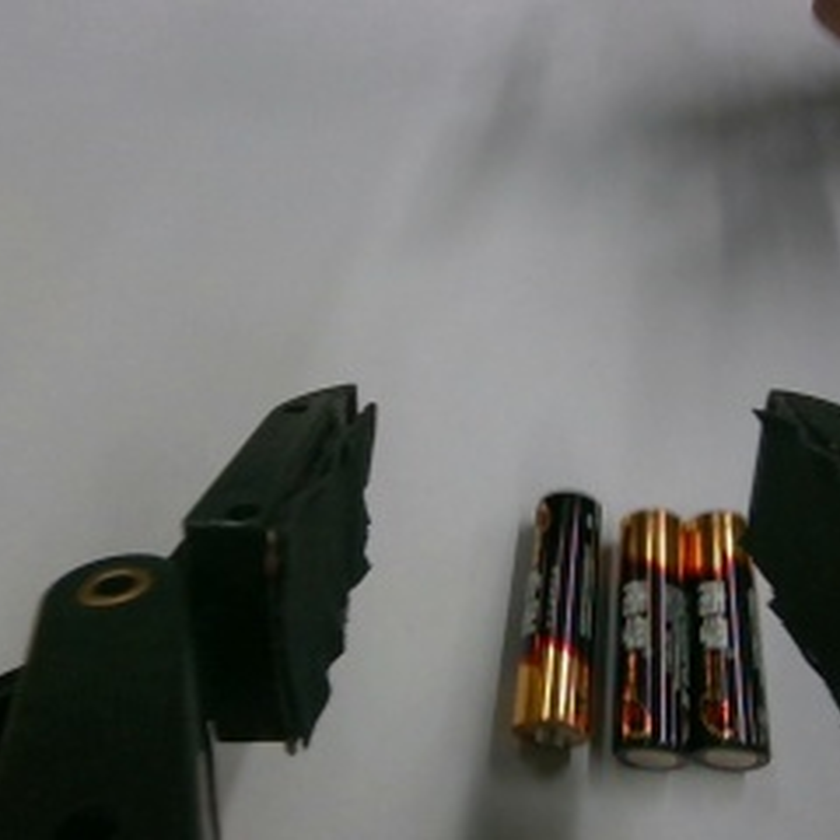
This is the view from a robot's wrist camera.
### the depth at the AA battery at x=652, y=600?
14.8 centimeters

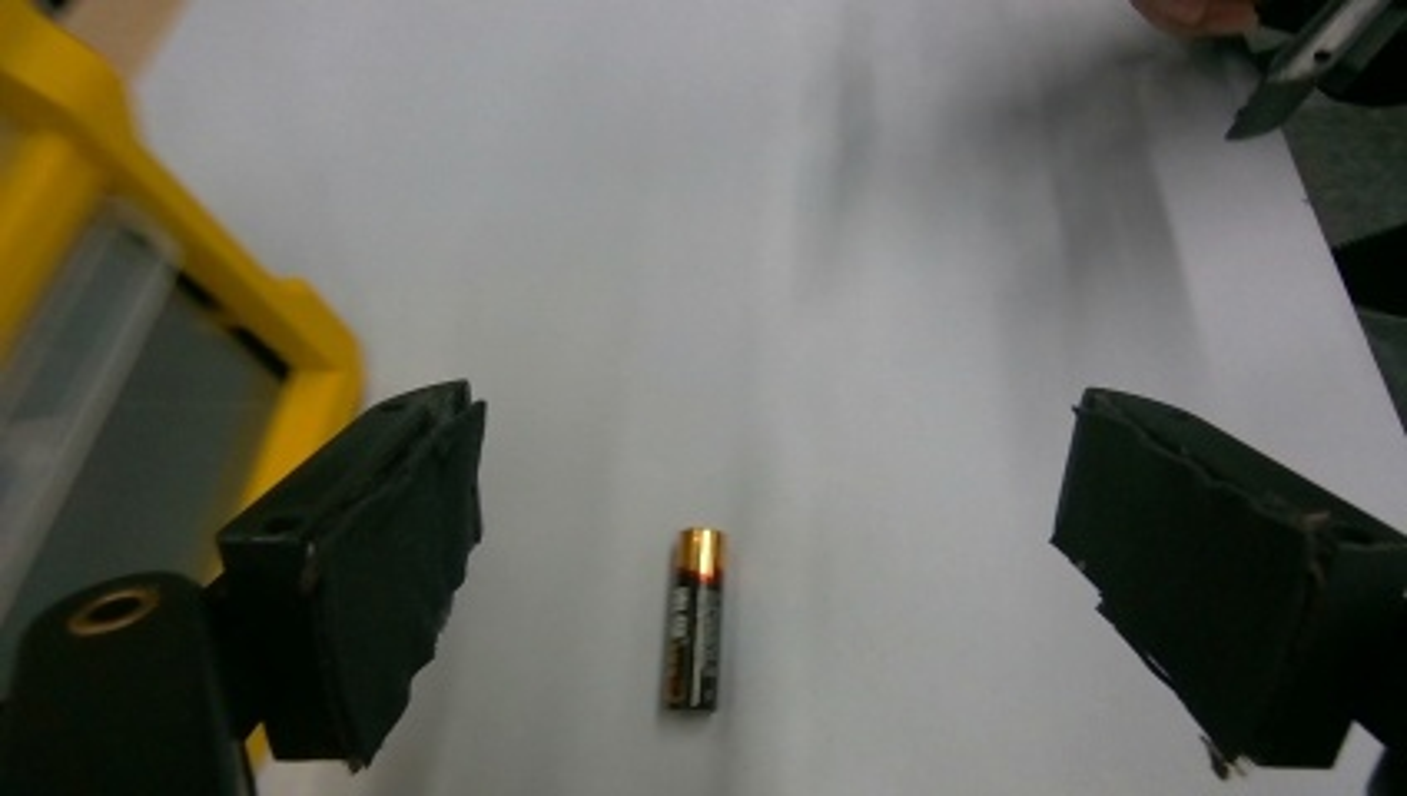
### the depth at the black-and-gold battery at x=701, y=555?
20.8 centimeters

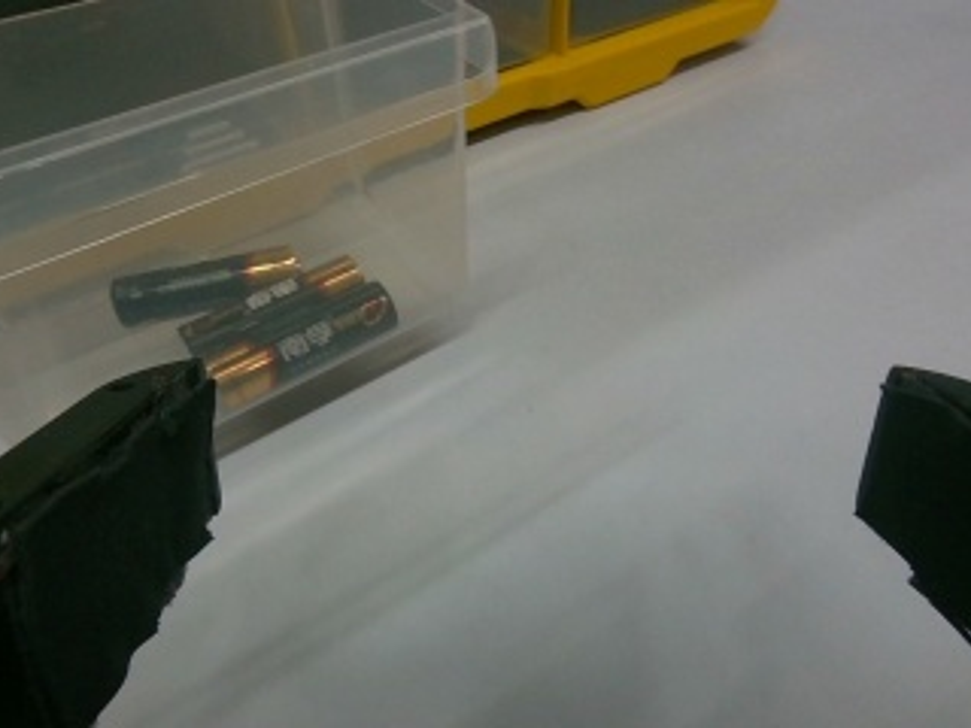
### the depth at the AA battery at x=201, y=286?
13.5 centimeters

